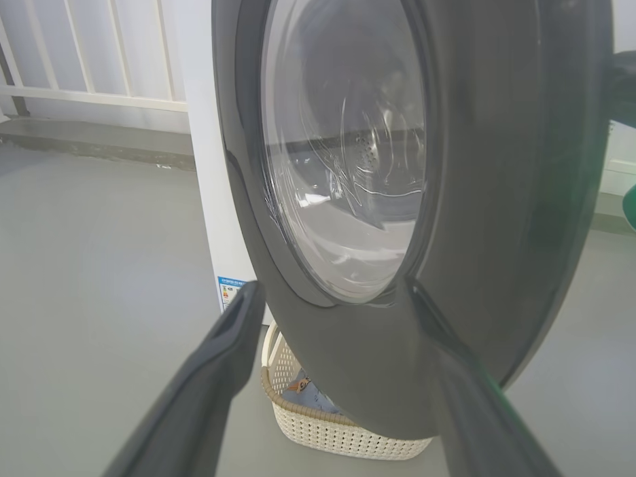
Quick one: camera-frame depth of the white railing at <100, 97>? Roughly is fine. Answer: around 135 cm
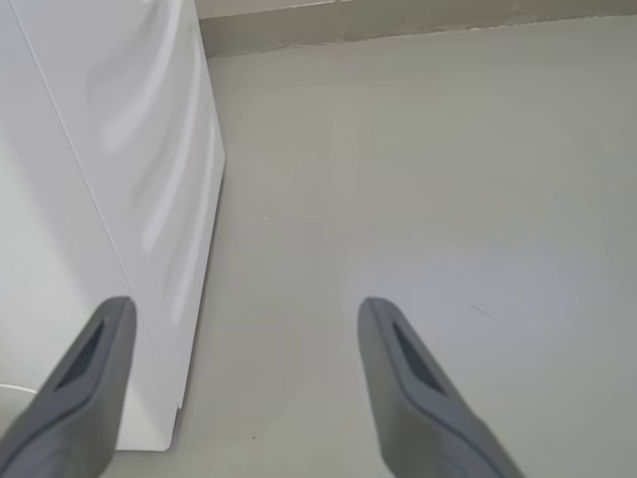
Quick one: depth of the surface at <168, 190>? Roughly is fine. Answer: around 46 cm
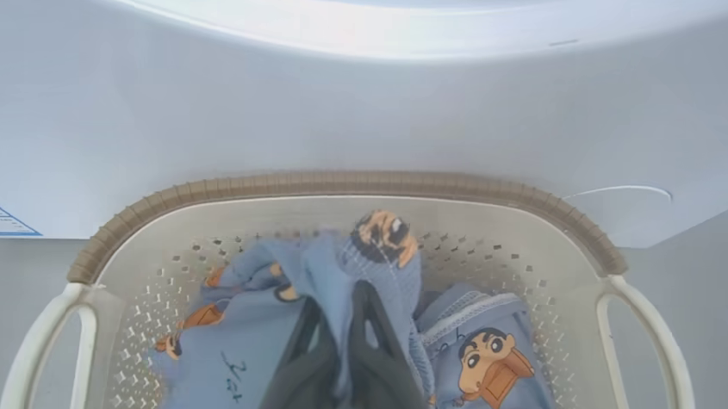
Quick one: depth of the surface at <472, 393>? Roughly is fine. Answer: around 23 cm
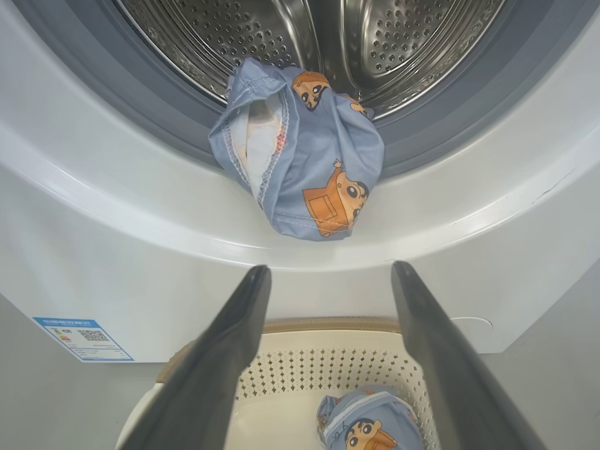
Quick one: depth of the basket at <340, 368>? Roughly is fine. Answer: around 37 cm
